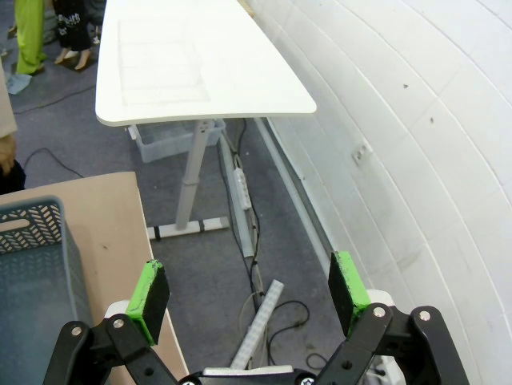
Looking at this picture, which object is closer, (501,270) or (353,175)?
(501,270)

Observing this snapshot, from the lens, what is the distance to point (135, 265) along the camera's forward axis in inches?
16.90

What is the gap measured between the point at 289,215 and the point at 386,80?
933 millimetres

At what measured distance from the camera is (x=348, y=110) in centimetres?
132.4

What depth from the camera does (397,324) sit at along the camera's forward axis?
8.8 centimetres

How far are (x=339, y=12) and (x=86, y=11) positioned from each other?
1.881m

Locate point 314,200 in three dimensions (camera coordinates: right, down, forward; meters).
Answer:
(0.355, -0.003, 1.721)

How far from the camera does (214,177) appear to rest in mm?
1697

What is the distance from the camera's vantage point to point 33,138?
1415 millimetres

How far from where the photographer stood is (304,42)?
150.2 cm

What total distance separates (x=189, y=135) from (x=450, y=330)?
163.6cm

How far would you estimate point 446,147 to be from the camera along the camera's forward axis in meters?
0.892

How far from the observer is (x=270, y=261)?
1512 millimetres

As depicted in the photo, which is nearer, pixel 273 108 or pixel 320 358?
pixel 273 108

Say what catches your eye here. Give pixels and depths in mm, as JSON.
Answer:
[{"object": "wrists", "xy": [107, 345], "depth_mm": 83}, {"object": "white table", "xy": [192, 64], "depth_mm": 762}]

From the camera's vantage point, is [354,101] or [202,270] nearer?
[354,101]

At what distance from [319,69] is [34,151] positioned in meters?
1.719

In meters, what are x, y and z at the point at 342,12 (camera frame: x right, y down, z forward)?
(0.428, -0.926, 1.188)
